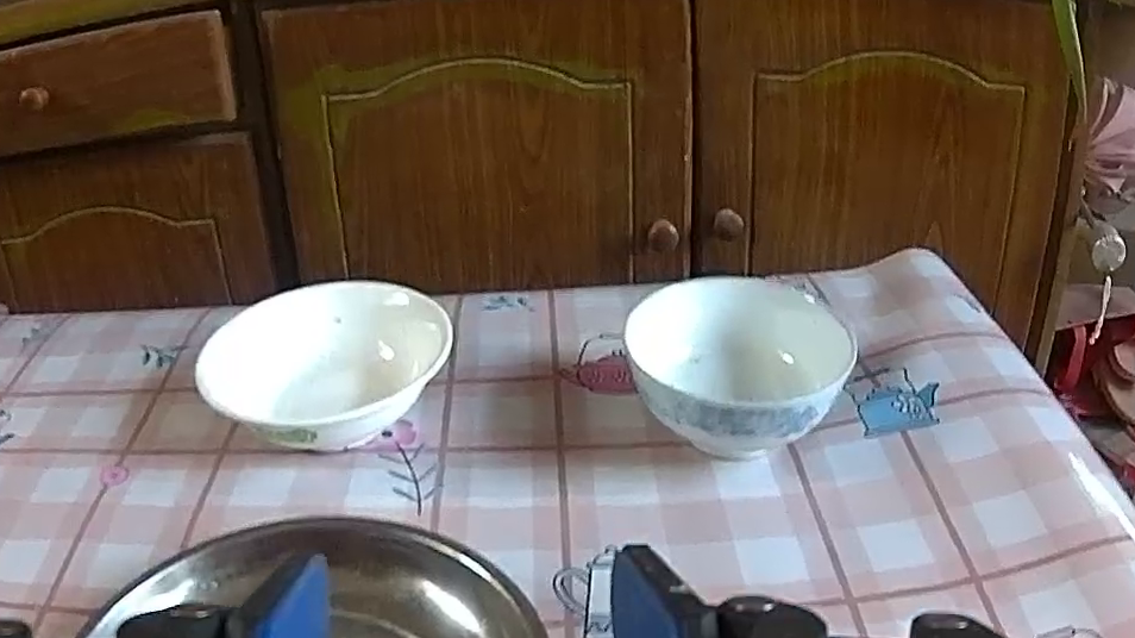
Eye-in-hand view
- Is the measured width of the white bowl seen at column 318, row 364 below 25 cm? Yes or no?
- yes
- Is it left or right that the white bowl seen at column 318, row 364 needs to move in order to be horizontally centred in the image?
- right
